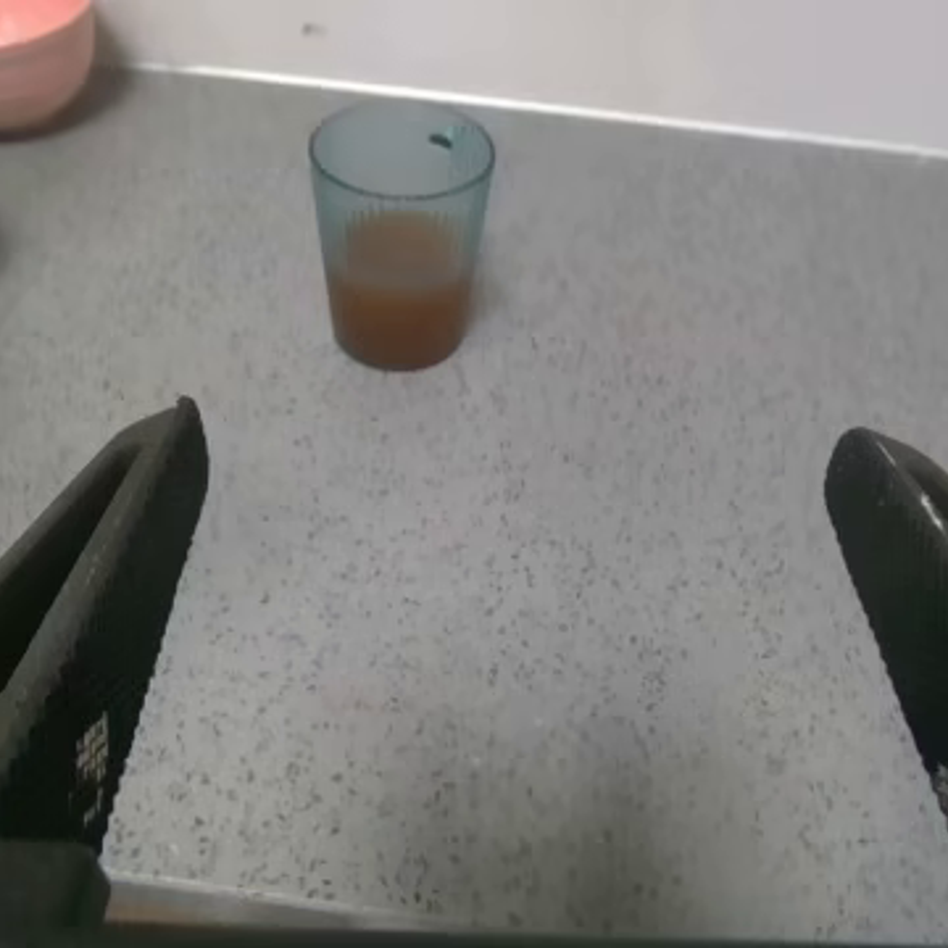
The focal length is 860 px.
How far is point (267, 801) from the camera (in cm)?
30.4
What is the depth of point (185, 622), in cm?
34.7
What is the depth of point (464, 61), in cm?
62.1
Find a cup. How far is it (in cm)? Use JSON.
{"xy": [404, 154], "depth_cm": 43.0}
